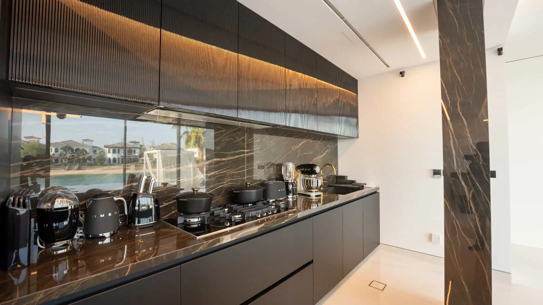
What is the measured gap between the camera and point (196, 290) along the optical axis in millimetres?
1121

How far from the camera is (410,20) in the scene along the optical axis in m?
2.12

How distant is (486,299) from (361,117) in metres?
2.60

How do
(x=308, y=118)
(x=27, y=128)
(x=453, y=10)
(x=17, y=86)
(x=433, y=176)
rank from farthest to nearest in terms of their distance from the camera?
(x=433, y=176), (x=308, y=118), (x=453, y=10), (x=27, y=128), (x=17, y=86)

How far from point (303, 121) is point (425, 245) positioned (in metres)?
2.48

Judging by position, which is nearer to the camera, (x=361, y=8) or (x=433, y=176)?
(x=361, y=8)

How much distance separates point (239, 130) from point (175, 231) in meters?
1.15

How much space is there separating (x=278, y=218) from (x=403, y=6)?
203 cm

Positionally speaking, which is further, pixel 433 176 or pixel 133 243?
pixel 433 176

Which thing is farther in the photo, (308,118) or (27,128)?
(308,118)

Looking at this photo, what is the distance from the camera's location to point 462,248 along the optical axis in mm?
1746

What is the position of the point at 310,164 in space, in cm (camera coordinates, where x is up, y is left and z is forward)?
(-14, -45, 261)

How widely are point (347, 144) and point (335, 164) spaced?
402 millimetres

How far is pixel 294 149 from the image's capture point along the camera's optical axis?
2.86m

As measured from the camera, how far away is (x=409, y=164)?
127 inches

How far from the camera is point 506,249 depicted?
2.61 m

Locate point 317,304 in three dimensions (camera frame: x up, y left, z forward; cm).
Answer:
(-138, -42, 206)

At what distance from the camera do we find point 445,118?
1.83 meters

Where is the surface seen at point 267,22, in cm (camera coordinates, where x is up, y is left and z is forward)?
(118, 4, 206)

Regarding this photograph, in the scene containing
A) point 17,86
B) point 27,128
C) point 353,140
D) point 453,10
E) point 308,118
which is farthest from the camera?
point 353,140

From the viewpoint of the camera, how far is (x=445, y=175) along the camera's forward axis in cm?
182

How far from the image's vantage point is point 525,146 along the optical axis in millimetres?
3510

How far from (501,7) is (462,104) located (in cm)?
99
